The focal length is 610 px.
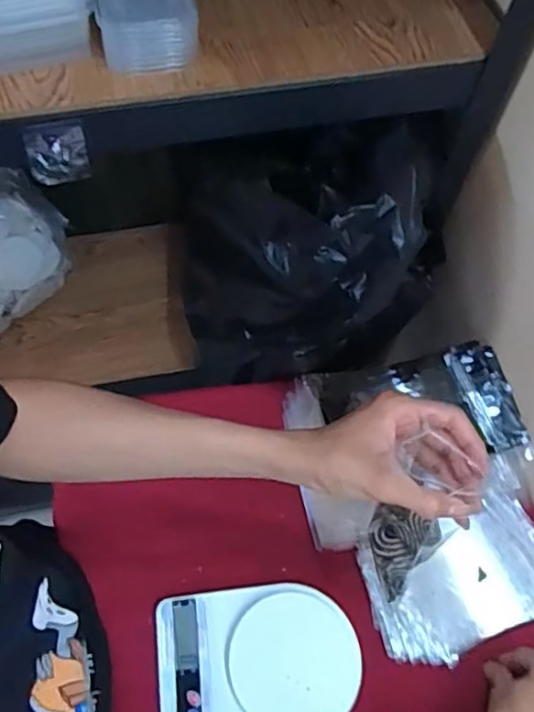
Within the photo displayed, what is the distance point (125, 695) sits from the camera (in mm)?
573

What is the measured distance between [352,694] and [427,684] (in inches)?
3.24

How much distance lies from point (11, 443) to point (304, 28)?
45.3 cm

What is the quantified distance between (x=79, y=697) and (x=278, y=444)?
212mm

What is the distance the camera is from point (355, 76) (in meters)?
0.541

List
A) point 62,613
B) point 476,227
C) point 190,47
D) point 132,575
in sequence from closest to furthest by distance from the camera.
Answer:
point 62,613 < point 190,47 < point 132,575 < point 476,227

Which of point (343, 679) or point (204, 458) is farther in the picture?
point (343, 679)

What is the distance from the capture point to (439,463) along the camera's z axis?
0.492m

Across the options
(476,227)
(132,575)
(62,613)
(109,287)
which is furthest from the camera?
(109,287)

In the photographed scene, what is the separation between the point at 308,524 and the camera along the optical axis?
0.644 metres

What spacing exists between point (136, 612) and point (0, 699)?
27.9 centimetres

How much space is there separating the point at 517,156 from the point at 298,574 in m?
0.478

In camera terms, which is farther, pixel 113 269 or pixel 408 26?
pixel 113 269

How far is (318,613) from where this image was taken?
0.581 m

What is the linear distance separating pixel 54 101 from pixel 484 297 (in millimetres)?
501

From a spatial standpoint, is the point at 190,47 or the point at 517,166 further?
the point at 517,166

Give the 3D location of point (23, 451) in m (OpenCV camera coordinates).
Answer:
(-0.181, 0.070, 0.449)

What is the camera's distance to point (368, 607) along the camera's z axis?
619 millimetres

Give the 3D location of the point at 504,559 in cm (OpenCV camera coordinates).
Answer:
(23.3, 19.9, 62.5)

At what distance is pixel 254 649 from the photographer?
57.2 cm

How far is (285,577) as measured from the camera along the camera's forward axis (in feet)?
2.035

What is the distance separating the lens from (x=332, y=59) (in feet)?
1.812

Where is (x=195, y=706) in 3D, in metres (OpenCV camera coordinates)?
(-0.065, 0.314, 0.561)
